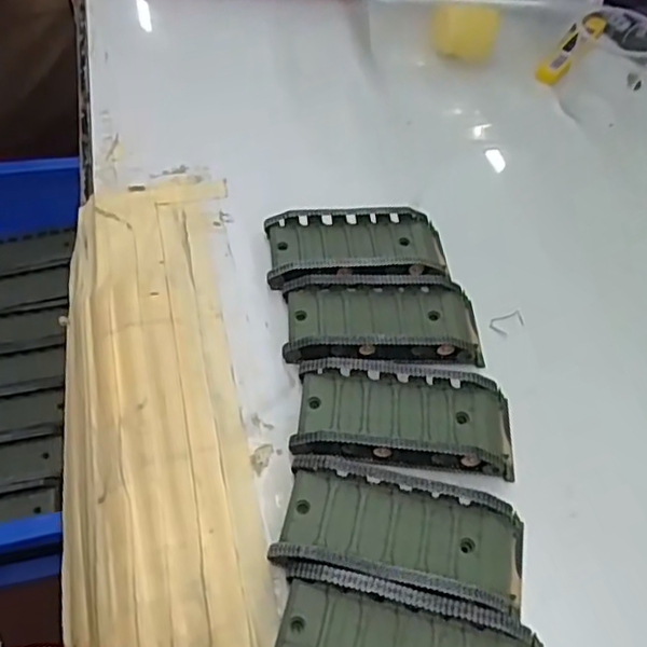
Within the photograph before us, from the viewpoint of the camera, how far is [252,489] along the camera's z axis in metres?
0.284

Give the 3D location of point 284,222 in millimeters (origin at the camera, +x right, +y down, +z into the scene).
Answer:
(-22, -55, 368)

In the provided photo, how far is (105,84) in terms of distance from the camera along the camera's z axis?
456 millimetres

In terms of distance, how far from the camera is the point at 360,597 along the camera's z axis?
9.73 inches

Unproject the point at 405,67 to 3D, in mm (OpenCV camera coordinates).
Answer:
(61, -189, 496)

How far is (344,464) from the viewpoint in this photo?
276mm

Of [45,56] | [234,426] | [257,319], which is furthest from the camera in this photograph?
[45,56]

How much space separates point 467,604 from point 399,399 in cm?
9.2

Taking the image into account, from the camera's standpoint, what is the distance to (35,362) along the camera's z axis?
572mm

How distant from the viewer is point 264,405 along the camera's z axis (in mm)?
310

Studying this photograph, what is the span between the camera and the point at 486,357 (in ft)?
1.091

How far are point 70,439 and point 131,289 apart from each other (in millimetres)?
82

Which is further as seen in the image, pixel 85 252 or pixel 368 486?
pixel 85 252

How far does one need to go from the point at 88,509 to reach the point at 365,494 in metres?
0.111

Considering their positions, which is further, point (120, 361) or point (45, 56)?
point (45, 56)

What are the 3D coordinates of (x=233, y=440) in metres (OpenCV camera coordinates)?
(-0.040, 0.052, 0.296)

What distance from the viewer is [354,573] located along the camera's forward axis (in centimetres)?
24.7

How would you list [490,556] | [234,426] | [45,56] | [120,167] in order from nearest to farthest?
1. [490,556]
2. [234,426]
3. [120,167]
4. [45,56]

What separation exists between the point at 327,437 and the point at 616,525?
0.130 meters

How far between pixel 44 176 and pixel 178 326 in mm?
381

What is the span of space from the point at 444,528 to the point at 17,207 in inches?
21.27

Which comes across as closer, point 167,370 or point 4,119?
point 167,370

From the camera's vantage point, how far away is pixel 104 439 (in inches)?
11.28
